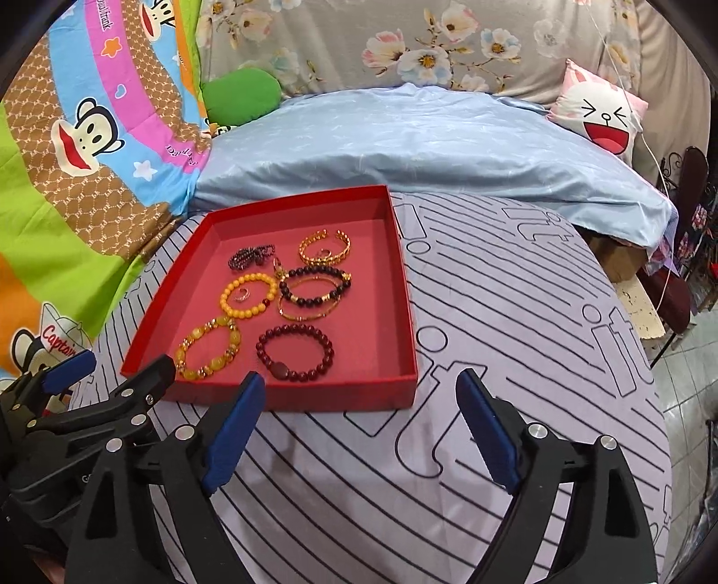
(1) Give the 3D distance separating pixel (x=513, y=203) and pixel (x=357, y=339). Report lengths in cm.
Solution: ~31.2 centimeters
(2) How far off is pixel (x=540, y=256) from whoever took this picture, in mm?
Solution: The camera is 265 millimeters from pixel (x=540, y=256).
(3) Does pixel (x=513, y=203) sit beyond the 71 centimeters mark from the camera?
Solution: nope
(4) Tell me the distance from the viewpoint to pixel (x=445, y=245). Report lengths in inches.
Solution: Maybe 11.4 inches.
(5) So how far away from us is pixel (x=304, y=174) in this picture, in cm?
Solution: Estimated at 44.9 centimeters.
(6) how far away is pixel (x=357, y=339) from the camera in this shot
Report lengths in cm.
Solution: 22.3 centimeters.
